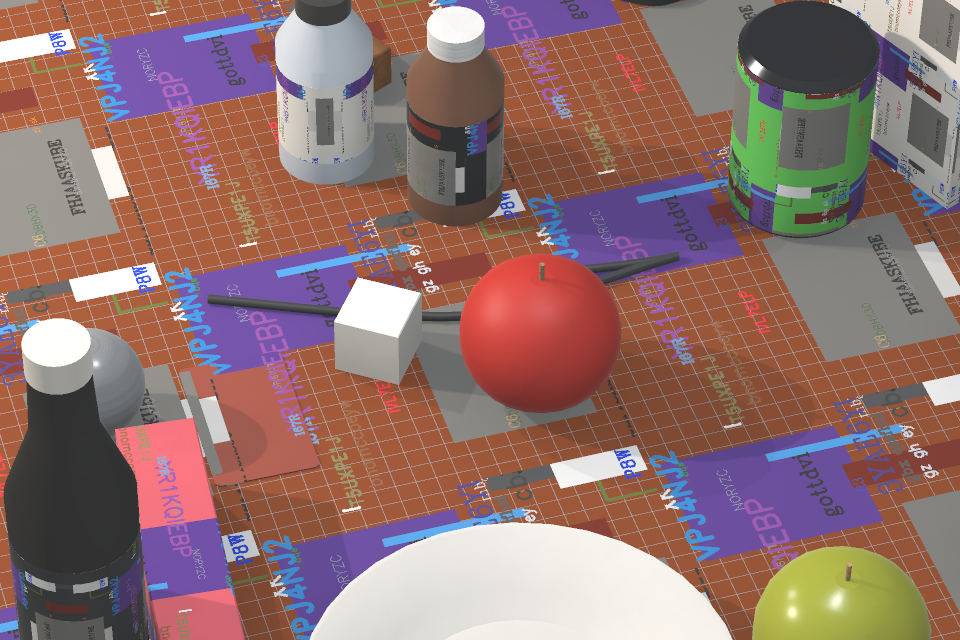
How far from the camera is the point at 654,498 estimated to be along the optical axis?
1.91 metres

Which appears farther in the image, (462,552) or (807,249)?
(807,249)

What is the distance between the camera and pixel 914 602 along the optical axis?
177.9 cm

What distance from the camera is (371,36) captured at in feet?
6.70

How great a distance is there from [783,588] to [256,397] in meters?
0.32

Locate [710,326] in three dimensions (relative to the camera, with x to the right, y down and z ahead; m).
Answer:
(0.120, 0.003, 2.002)

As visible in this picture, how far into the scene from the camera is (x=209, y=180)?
6.826 ft

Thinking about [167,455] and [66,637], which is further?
[167,455]

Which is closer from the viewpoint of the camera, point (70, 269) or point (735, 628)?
point (735, 628)

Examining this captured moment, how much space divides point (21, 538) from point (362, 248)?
0.38 m

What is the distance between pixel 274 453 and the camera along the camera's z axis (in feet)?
6.34

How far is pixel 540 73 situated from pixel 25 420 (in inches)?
15.00

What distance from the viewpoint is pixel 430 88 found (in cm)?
199.9

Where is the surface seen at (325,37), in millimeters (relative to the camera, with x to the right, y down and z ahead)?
(-81, -149, 2019)

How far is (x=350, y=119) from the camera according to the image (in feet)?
6.73

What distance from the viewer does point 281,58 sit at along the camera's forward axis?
203.3cm

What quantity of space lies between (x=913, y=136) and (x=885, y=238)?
5.8 centimetres

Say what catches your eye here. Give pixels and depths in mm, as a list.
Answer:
- cube [378,331]: 1947 mm
